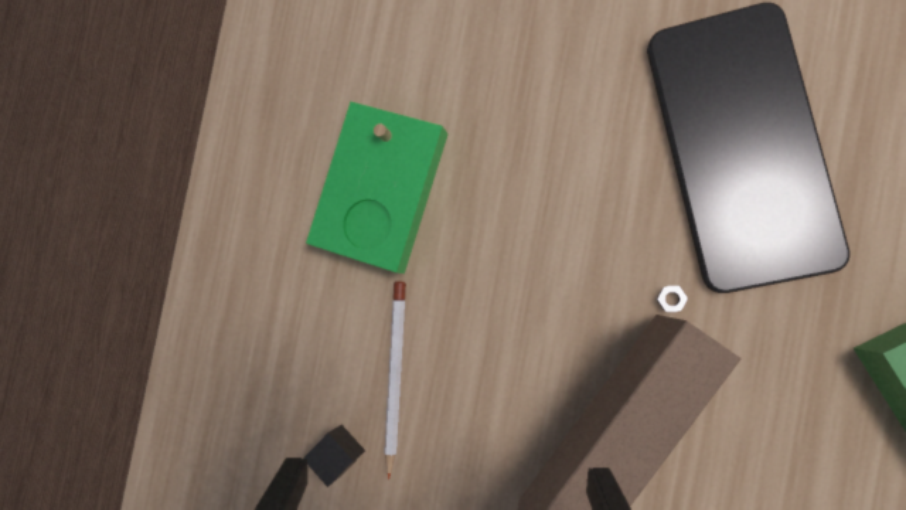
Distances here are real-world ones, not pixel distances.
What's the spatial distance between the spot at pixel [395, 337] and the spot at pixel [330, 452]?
7.4 cm
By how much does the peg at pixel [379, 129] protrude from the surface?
1.2 cm
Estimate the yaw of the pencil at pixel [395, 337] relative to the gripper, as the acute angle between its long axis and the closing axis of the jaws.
89°
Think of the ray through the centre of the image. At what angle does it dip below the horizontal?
79°
